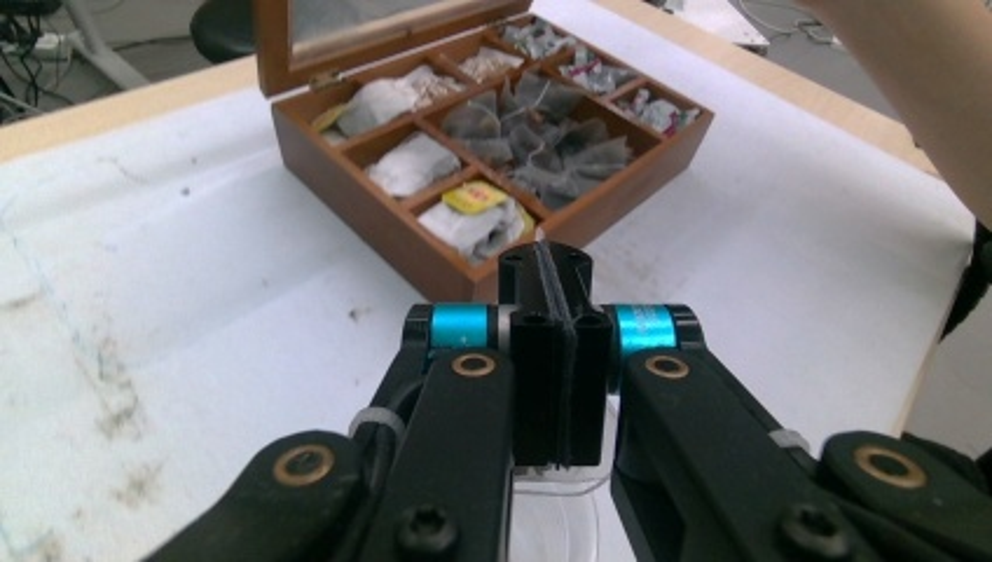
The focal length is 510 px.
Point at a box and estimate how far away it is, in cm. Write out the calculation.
Location: (436, 33)
Edges: (281, 151), (696, 151)
Apparent span = 696 - 281 = 415 px
True span ≈ 30.6 cm
Distance from the camera = focal length · true span / apparent span = 510 · 30.6 / 415 = 37.6 cm
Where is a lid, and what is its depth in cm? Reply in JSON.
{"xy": [319, 36], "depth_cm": 31.5}
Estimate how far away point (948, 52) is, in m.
0.280
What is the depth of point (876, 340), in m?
0.330
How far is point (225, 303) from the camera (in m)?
0.286
